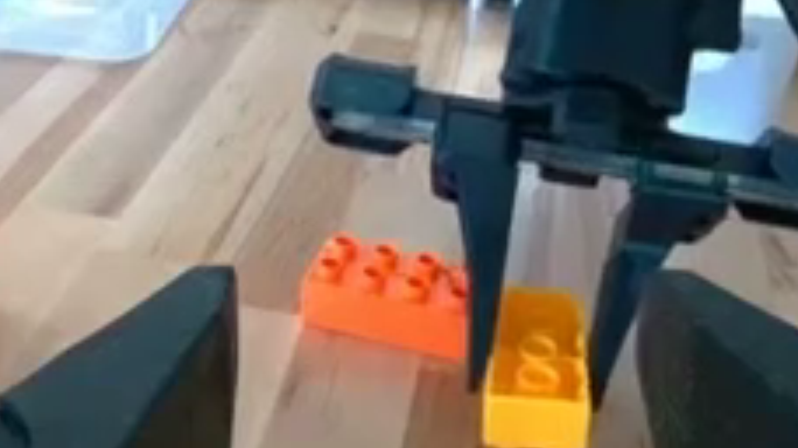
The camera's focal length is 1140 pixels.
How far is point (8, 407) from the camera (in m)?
0.075
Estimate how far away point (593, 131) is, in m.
0.362
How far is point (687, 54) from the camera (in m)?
0.361
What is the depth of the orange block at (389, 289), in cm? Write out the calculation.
Real size: about 3.5 cm
Edges: (377, 341), (400, 249)
Size in the image = sqrt((400 - 377)^2 + (341 - 249)^2) = 95 px
Depth = focal length * real size / size in the image = 1140 * 3.5 / 95 = 42.0 cm
